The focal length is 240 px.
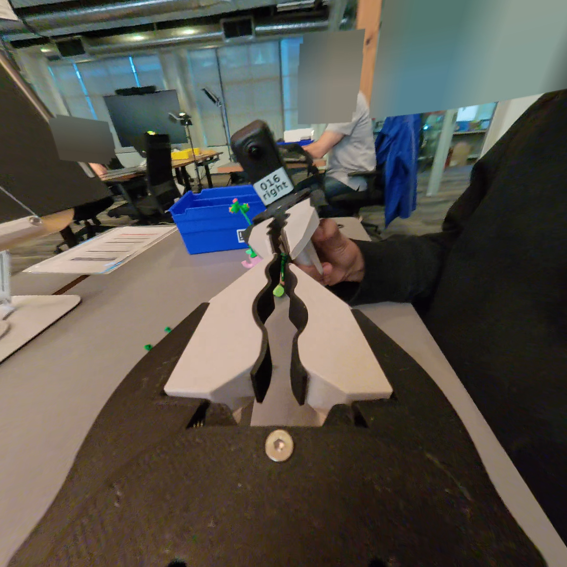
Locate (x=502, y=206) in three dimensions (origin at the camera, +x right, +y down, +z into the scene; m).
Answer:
(0.222, -0.078, 0.241)

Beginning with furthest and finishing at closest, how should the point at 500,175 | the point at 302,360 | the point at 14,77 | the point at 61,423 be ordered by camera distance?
the point at 14,77
the point at 500,175
the point at 61,423
the point at 302,360

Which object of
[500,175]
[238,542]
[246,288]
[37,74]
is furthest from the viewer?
[37,74]

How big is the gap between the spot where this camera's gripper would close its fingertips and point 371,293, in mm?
217

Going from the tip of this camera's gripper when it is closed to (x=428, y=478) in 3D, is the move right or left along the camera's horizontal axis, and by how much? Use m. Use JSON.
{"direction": "right", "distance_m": 0.028}

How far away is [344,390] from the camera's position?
0.065m

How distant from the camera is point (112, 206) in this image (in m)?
3.131

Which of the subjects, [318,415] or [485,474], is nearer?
[485,474]

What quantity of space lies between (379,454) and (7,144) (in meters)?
0.508

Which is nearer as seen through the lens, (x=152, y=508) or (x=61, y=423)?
(x=152, y=508)

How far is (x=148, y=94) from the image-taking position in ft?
15.214

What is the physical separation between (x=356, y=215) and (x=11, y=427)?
2.109 meters

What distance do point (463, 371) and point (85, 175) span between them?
58.3 cm

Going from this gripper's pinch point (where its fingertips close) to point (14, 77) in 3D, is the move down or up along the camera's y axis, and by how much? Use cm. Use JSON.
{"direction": "up", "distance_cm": 27.8}

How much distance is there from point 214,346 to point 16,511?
0.235 m

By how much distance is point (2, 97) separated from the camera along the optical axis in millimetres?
319

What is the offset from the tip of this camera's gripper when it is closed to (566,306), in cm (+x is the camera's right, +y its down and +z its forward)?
(20.8, 3.1, 2.3)

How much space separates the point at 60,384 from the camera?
0.258 m

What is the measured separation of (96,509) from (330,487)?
42 mm

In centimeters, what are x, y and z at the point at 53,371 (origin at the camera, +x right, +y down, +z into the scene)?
(-26.6, 10.1, 27.5)

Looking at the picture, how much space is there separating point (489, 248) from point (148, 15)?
6.001 metres

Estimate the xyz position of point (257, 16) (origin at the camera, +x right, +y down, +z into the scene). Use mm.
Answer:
(-478, -4873, 4349)

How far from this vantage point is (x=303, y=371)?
71 millimetres

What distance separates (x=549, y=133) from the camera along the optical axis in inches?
8.48

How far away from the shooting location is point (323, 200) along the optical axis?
0.698 feet

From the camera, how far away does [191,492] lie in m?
0.044

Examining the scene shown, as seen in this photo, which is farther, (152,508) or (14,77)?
(14,77)
